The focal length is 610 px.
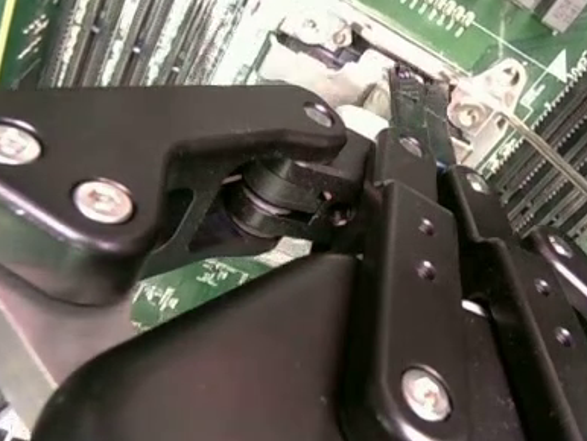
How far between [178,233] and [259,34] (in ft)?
0.223

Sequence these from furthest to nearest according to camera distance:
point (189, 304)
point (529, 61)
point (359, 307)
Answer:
point (189, 304)
point (529, 61)
point (359, 307)

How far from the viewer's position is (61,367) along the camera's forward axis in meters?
0.071

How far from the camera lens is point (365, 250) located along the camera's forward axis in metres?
0.095

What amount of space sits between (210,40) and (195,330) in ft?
0.330

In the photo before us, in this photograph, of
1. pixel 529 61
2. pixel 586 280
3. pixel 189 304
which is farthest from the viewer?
pixel 189 304

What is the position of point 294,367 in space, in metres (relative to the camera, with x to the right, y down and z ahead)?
(0.000, 0.018, 0.073)

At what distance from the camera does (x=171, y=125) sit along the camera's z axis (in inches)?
3.78

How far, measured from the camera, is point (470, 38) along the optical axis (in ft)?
0.484

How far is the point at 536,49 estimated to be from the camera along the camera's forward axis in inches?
5.80

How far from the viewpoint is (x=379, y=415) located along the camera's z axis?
2.52 inches

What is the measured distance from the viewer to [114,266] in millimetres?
75

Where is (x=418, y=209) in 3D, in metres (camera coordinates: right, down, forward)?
(0.022, -0.002, 0.103)

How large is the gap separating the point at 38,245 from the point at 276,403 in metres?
0.033

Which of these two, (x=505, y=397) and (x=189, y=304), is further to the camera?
(x=189, y=304)

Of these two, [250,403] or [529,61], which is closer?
[250,403]

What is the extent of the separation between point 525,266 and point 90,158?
0.234 ft

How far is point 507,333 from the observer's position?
92mm

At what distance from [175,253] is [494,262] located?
55 mm

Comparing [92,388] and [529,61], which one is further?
[529,61]

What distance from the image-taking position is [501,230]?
0.117 m

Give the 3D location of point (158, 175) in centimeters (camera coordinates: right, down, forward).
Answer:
(-1.8, -0.6, 8.6)
